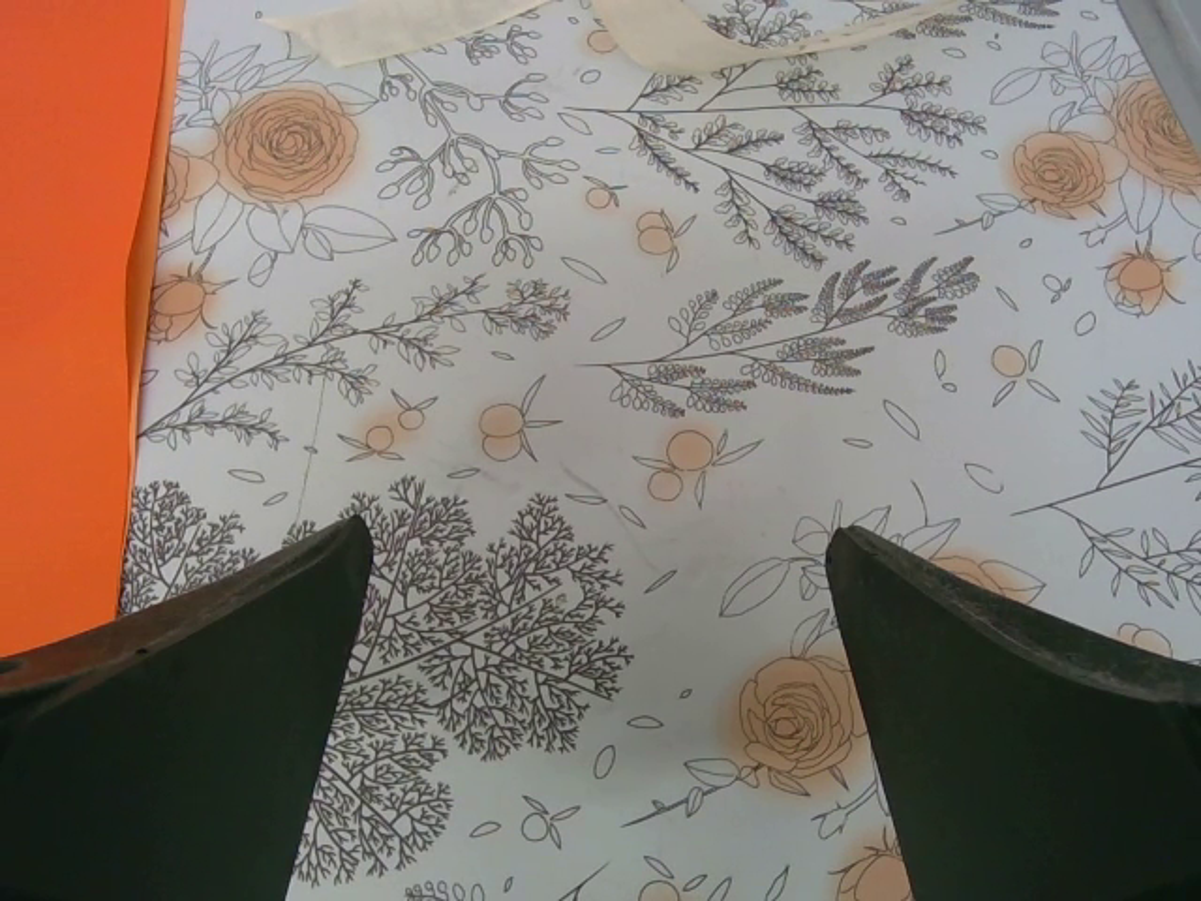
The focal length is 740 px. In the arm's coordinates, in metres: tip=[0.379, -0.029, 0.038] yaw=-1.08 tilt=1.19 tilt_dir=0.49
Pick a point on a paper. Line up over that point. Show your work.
Paper: pixel (614, 329)
Going straight down, the gripper lands at: (596, 565)
Offset right in the picture ~ 0.003 m
Offset up in the picture ~ 0.062 m
Picture right, in the arm's axes = (cos(yaw), sin(yaw)) = (cos(-1.08), sin(-1.08)) = (0.471, -0.882)
Picture up, in the arm's axes = (-sin(yaw), cos(yaw)) = (0.882, 0.471)
Move = offset right * picture right + offset up * picture up = 0.003 * (0.471, -0.882) + 0.062 * (0.882, 0.471) = (0.056, 0.027) m
New position = tip + move = (0.379, -0.029) + (0.056, 0.027) = (0.435, -0.002) m
Distance to move = sqrt(0.056**2 + 0.027**2) = 0.062 m
Lined up to begin with (within 0.02 m)? 0.062 >= 0.02, so no
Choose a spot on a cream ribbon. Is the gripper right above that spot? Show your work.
Cream ribbon: pixel (665, 36)
Going straight down, the gripper lands at: (596, 565)
Offset right in the picture ~ 0.020 m
Offset up in the picture ~ 0.160 m
Picture right, in the arm's axes = (cos(yaw), sin(yaw)) = (cos(-1.08), sin(-1.08)) = (0.471, -0.882)
Picture up, in the arm's axes = (-sin(yaw), cos(yaw)) = (0.882, 0.471)
Move = offset right * picture right + offset up * picture up = 0.020 * (0.471, -0.882) + 0.160 * (0.882, 0.471) = (0.151, 0.058) m
New position = tip + move = (0.379, -0.029) + (0.151, 0.058) = (0.530, 0.029) m
Distance to move = sqrt(0.151**2 + 0.058**2) = 0.162 m
Lined up (within 0.02 m)? 0.162 >= 0.02, so no
